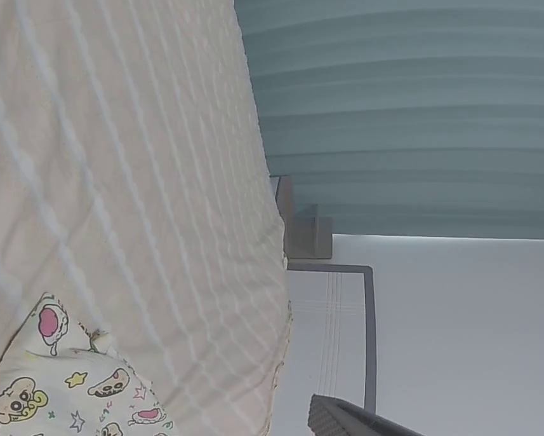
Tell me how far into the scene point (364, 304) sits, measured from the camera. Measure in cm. 153.7 cm.
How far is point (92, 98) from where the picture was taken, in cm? I'd estimate 33.7 cm.
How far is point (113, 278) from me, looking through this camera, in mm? 369 mm, roughly.
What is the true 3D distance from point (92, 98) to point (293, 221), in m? I'd say 1.682 m.
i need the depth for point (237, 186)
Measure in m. That's 0.954 m.
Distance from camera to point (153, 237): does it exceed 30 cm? Yes.
